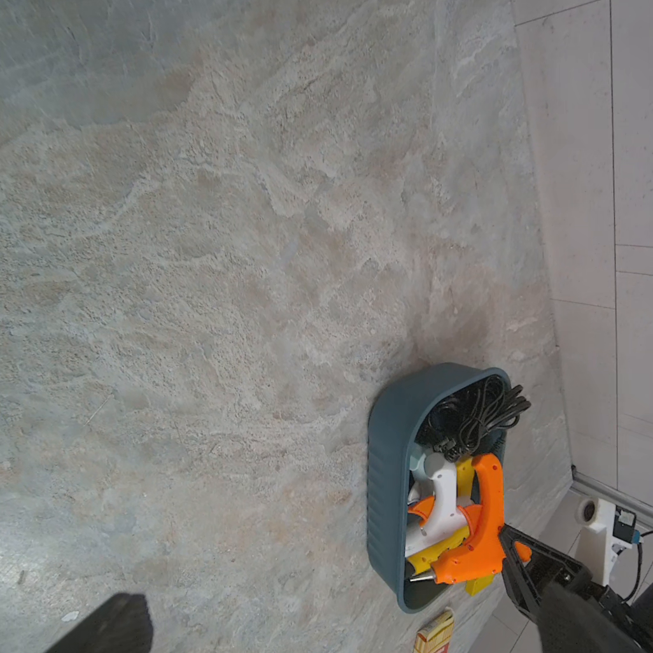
With the gripper as reference, the dark teal storage box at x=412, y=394 sits to the right.
